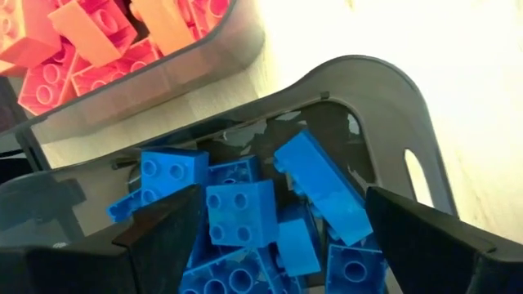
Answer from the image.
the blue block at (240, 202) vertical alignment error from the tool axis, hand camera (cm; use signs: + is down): 1.7
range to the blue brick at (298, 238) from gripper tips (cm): 4.8
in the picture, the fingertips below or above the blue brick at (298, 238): above
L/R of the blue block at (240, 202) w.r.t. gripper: left
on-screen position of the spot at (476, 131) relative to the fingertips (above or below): above
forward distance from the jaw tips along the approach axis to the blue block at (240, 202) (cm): 2.0
